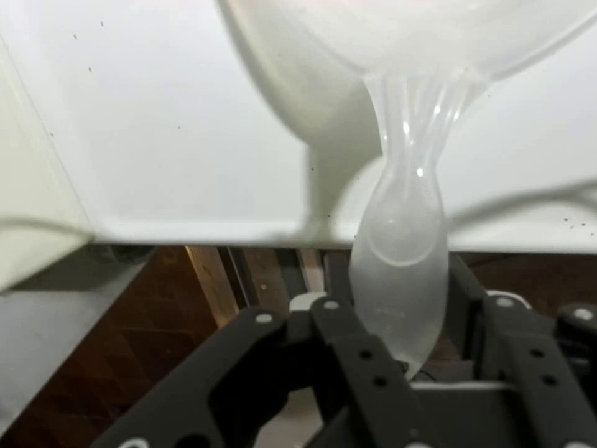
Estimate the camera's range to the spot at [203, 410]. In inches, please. 3.4 inches
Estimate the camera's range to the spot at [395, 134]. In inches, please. 5.7 inches
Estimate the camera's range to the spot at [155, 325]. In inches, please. 68.1 inches
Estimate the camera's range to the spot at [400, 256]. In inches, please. 5.7 inches
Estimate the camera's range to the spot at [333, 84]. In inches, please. 9.4 inches
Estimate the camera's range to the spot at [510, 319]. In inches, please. 4.6 inches
